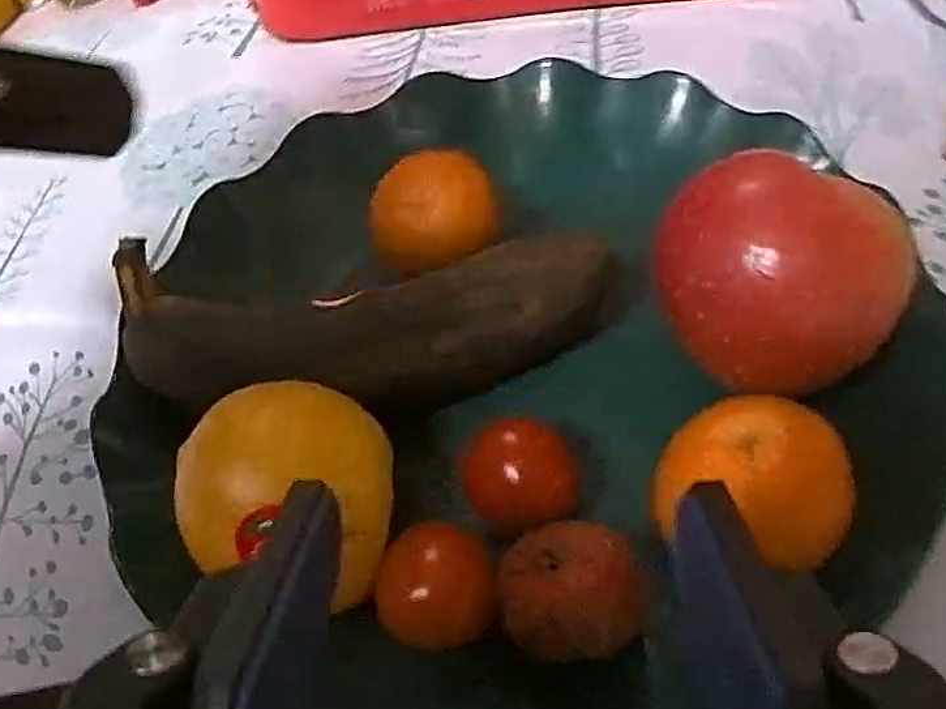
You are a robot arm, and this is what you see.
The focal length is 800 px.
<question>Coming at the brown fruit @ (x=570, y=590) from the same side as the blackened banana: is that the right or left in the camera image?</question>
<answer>left</answer>
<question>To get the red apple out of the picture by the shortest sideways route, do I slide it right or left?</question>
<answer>right</answer>
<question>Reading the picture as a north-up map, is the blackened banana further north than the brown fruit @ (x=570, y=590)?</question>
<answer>yes</answer>
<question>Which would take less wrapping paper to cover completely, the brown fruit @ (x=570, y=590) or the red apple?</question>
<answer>the brown fruit</answer>
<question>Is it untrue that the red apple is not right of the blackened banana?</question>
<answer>yes</answer>
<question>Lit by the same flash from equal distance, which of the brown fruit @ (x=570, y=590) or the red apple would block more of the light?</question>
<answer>the red apple</answer>
